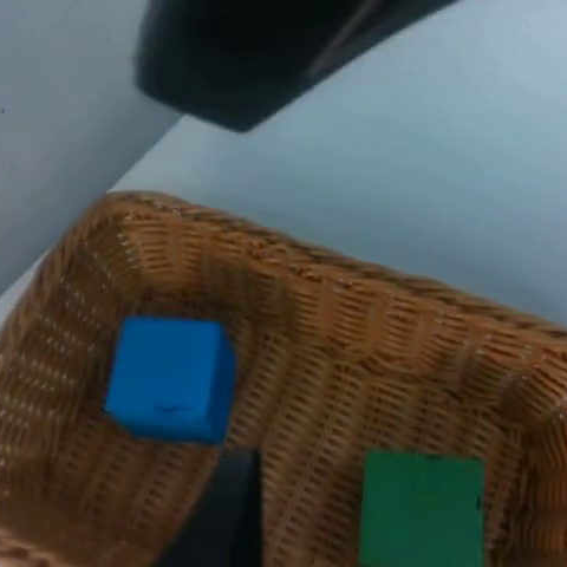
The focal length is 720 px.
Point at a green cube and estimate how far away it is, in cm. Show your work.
Location: (422, 512)
Edges: (362, 509), (483, 509)
Apparent size = 483 − 362 = 121 px
Physical size ≈ 5.0 cm
Depth = focal length × physical size / apparent size = 720 × 5.0 / 121 = 29.8 cm
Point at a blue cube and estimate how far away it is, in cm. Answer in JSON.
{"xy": [171, 378], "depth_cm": 34.6}
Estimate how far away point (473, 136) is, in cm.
46.4
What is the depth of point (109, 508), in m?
0.37
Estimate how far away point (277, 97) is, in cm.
11.7
